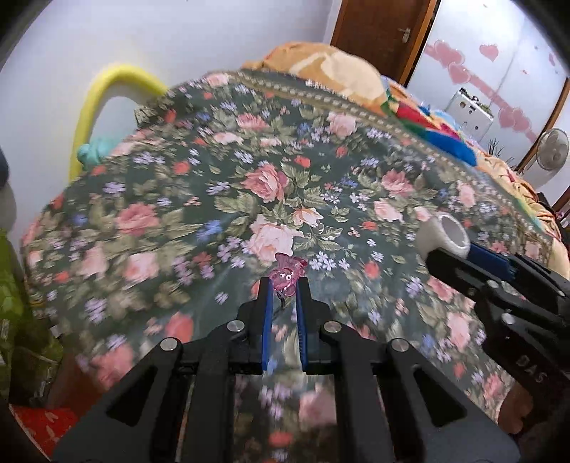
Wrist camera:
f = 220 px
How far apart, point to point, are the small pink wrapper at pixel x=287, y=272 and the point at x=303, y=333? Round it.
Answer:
0.06 m.
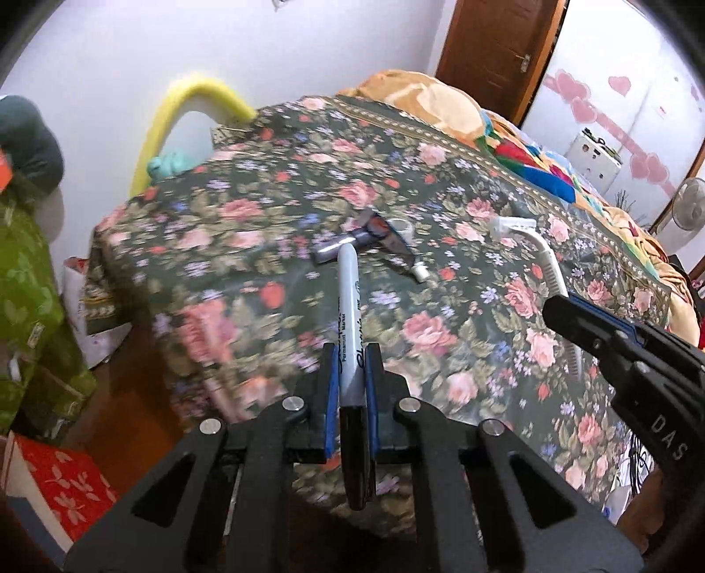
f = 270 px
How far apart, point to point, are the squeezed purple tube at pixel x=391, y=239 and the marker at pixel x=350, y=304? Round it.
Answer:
0.19 m.
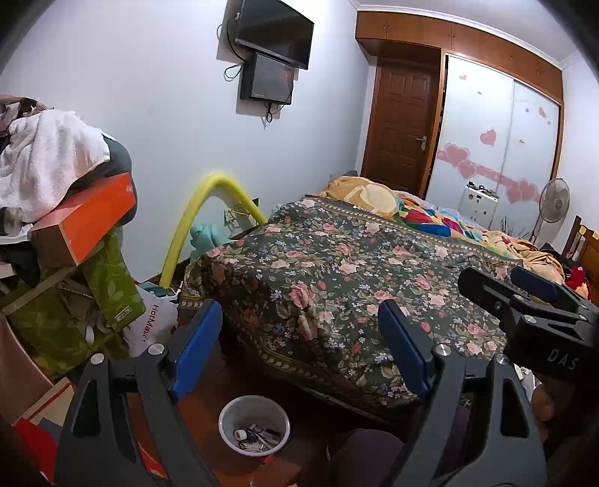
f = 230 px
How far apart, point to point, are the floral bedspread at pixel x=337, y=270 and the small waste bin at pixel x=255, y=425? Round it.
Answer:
0.57 m.
